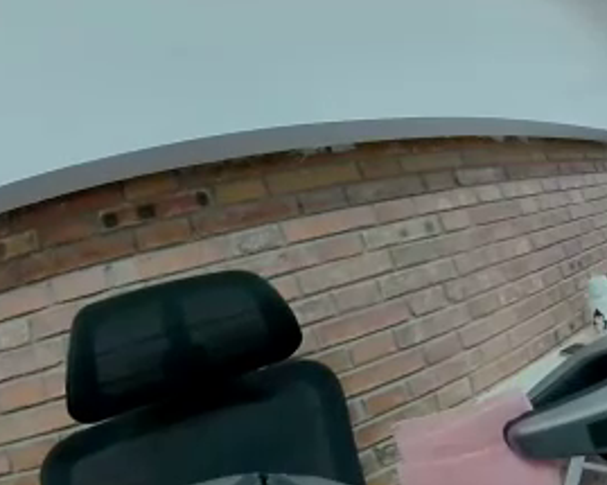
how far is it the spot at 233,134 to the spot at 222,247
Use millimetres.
258 millimetres.

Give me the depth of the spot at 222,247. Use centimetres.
79.2 centimetres.

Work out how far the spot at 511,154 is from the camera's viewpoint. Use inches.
50.7 inches.

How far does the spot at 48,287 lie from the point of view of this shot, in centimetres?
62.7 centimetres.

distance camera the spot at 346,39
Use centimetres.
97.0 centimetres.

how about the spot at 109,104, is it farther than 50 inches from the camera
No.

